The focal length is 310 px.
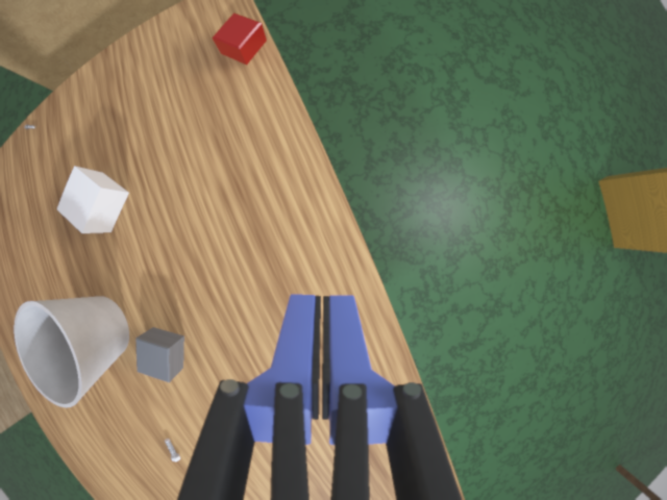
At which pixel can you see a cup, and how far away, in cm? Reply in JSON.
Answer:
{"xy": [85, 335], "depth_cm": 16.4}

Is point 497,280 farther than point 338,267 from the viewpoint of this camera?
Yes

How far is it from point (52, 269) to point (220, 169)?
219 mm

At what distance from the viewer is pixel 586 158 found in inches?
43.76

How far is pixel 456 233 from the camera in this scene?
1110 mm

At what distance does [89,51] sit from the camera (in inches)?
17.45

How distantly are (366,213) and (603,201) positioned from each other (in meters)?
1.279

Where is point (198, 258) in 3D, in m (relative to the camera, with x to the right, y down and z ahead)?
(-0.108, 0.007, 0.229)

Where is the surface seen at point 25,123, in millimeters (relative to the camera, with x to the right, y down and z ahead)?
(-366, -150, 208)

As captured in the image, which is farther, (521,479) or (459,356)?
(521,479)

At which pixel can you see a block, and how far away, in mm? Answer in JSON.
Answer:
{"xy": [92, 201], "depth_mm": 183}

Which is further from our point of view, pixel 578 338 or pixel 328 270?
pixel 578 338

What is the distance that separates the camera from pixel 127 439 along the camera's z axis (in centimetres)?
23.9

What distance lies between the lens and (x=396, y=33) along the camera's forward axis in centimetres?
104.3

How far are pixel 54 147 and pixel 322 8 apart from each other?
1.248 meters

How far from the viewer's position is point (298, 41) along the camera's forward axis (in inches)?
40.63

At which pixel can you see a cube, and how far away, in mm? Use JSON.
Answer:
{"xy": [240, 38], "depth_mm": 189}

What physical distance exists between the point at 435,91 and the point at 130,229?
119.5 centimetres

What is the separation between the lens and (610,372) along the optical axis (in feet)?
3.975

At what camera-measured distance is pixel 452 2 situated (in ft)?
3.397

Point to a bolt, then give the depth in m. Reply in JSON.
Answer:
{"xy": [172, 450], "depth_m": 0.234}
